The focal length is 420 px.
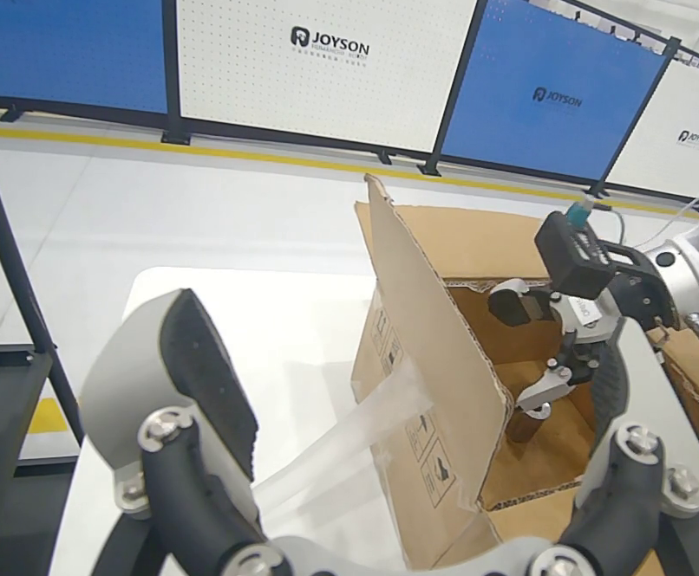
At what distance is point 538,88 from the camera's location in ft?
8.046

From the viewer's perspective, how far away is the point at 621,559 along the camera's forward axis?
0.058m

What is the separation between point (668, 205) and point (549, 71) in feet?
5.691

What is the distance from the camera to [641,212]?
2.880m

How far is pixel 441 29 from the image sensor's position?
2172mm

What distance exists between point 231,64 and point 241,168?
499mm

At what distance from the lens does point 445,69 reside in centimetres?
231.3

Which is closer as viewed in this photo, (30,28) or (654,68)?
(30,28)

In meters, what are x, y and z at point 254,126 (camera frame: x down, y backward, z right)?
(-0.879, -2.345, -0.509)

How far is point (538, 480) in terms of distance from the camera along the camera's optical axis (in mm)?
426

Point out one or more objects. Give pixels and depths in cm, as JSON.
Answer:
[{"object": "box", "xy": [435, 348], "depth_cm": 26.0}]

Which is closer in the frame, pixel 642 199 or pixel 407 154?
pixel 407 154

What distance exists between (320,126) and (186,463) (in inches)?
98.79

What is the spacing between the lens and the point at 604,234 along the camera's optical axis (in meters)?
2.484

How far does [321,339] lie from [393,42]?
7.027 ft

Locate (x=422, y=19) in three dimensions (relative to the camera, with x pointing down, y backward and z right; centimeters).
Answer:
(-139.7, -213.0, 37.4)

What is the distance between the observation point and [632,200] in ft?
9.949

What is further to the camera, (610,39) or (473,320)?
(610,39)
